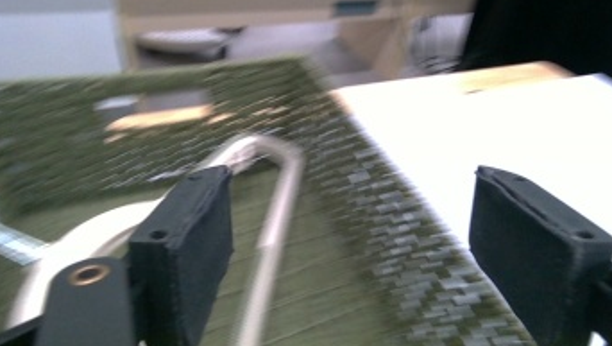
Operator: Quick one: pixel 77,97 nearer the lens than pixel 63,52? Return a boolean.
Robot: True
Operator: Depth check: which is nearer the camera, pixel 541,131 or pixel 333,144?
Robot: Pixel 333,144 is the nearer one.
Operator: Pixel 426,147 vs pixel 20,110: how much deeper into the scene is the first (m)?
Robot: Pixel 426,147 sits 0.184 metres further back.
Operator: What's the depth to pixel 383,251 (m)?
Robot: Depth: 0.272 metres.
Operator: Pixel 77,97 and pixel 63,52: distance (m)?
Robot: ~1.176 metres
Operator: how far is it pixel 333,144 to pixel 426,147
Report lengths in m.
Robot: approx 0.199 metres
